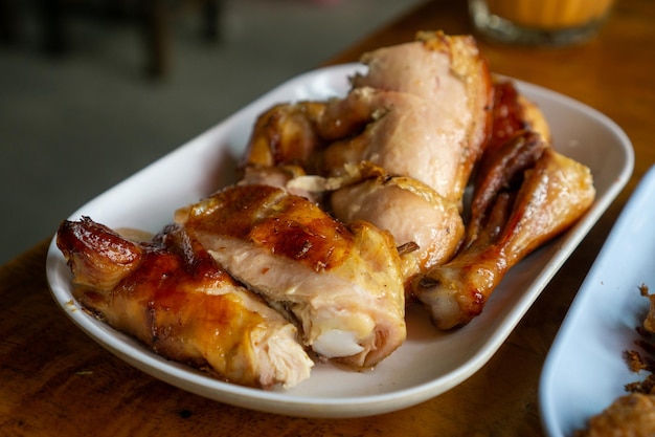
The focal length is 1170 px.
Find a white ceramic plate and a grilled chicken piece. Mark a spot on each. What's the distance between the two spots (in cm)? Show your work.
White ceramic plate: at (424, 341), depth ≈ 46.6 cm
Grilled chicken piece: at (182, 305), depth ≈ 42.8 cm
Gap in the image plane ≈ 9.3 cm
Depth gap = 46.6 − 42.8 = 3.8 cm
Distance = √(gap in the image plane² + depth gap²) = √(9.3² + 3.8²) = 10.0 cm
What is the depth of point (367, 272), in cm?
43.2
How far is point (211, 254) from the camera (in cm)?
44.7
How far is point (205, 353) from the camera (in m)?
0.421
